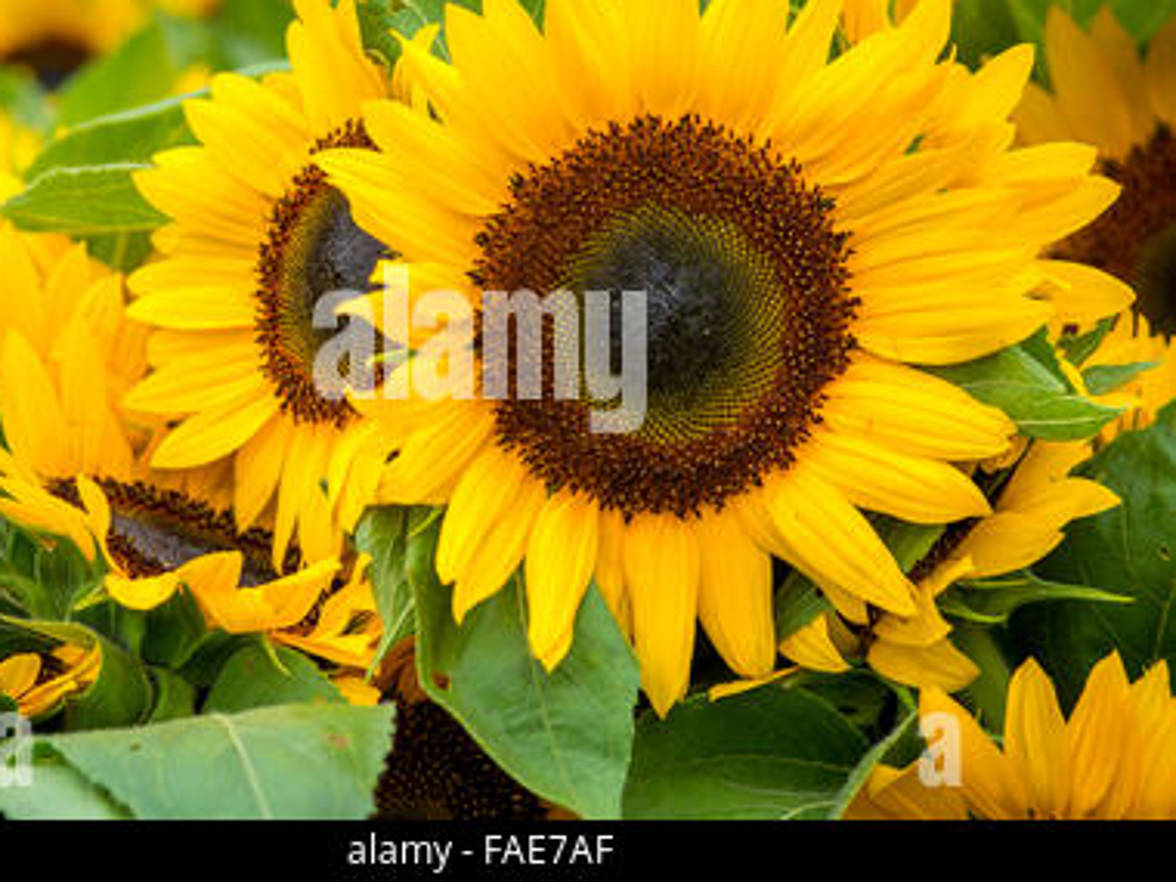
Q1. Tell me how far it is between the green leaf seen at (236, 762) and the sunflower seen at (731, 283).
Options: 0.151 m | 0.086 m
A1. 0.151 m

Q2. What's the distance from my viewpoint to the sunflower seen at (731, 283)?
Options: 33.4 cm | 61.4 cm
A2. 61.4 cm

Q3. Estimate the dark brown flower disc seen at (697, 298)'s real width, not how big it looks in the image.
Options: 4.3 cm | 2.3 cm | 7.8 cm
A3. 7.8 cm

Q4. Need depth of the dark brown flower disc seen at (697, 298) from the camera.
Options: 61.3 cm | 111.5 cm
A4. 61.3 cm

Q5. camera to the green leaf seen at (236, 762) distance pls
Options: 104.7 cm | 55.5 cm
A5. 55.5 cm

